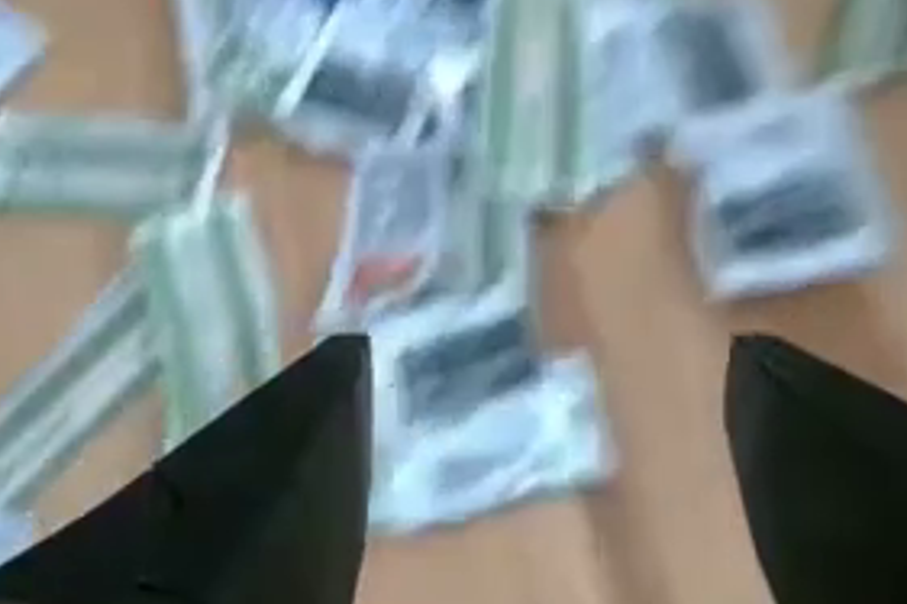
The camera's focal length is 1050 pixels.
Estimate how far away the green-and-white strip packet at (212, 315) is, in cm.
30.1
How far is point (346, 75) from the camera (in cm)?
32.7
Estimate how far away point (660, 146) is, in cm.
29.8
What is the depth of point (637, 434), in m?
0.260
